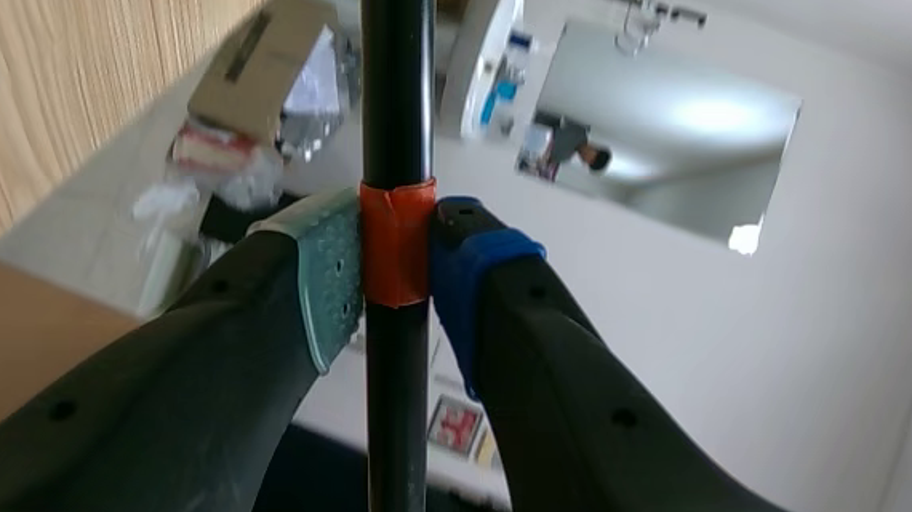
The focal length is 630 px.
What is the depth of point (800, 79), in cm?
224.4
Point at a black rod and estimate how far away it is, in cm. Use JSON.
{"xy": [396, 10], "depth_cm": 10.5}
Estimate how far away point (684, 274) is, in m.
2.239
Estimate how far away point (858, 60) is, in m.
2.238
